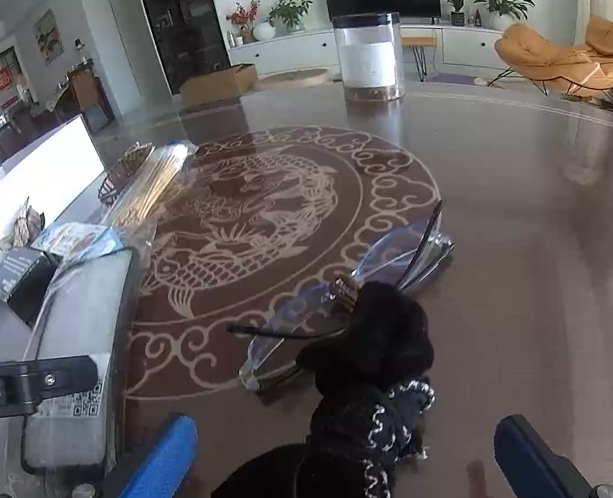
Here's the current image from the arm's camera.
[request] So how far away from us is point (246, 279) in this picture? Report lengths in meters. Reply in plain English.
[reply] The distance from the camera to point (246, 279) is 0.214 meters.
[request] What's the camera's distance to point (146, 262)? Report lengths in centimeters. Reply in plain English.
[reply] Point (146, 262) lies at roughly 25.7 centimeters from the camera.
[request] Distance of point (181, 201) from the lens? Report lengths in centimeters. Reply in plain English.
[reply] Measured from the camera, point (181, 201) is 31.9 centimeters away.
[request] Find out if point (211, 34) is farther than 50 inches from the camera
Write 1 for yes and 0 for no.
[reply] 1
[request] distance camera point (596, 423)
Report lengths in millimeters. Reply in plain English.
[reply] Along the camera's viewing axis, point (596, 423) is 100 millimeters out.
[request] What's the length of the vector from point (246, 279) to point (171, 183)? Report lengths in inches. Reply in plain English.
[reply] Measured point to point, point (246, 279) and point (171, 183) are 7.9 inches apart.
